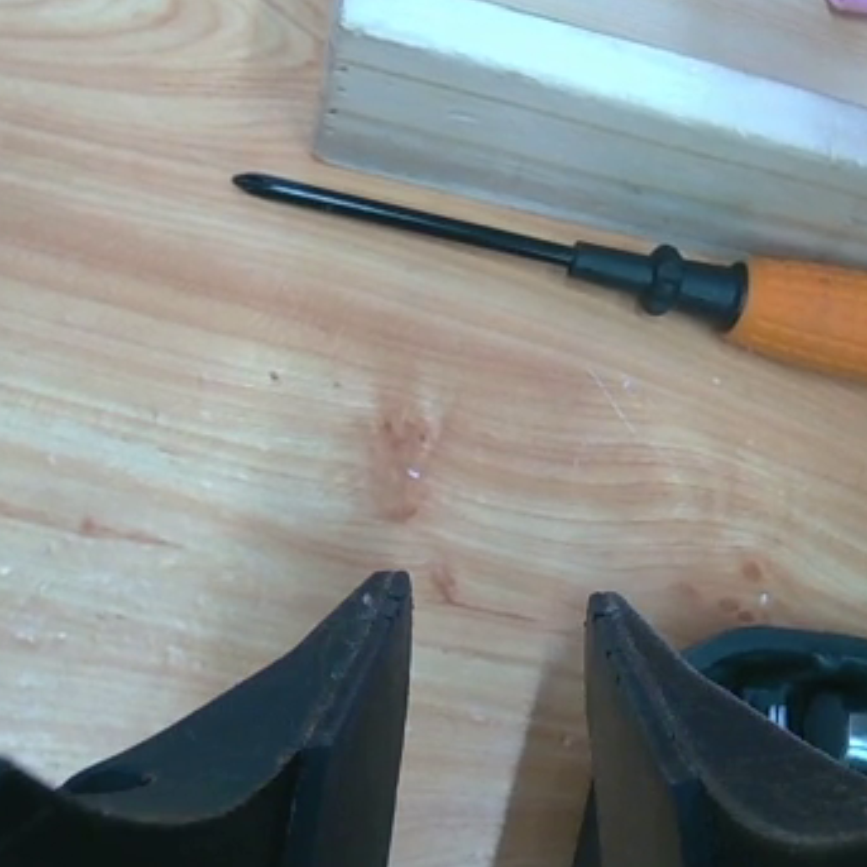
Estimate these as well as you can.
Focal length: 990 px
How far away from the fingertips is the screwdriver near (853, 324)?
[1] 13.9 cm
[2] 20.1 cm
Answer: [1]
